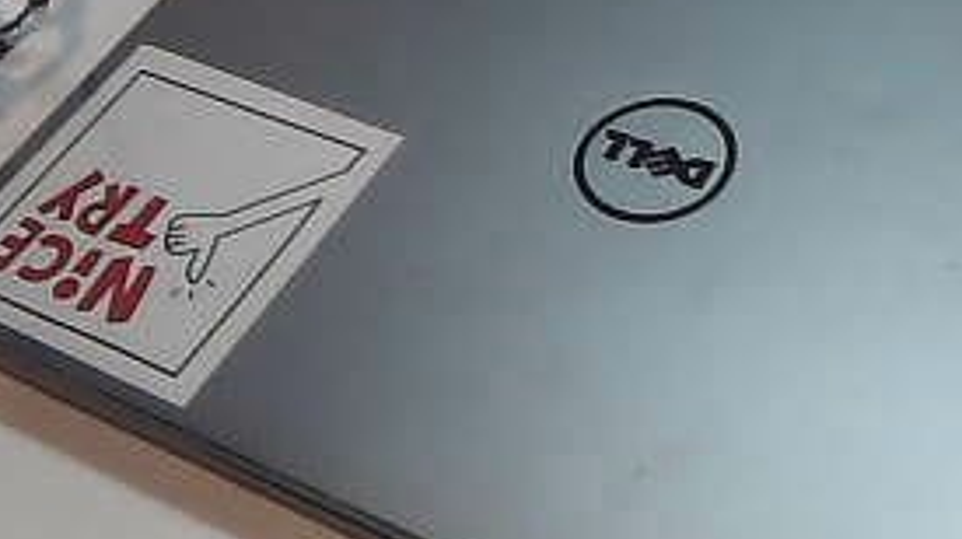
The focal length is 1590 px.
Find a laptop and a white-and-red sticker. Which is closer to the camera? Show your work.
Laptop: at (816, 281), depth: about 36.2 cm
White-and-red sticker: at (148, 236), depth: about 40.0 cm
Compare the depths: 36.2 < 40.0
Closer: laptop
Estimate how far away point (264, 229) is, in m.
0.40
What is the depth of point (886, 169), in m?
0.38
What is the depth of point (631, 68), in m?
0.41
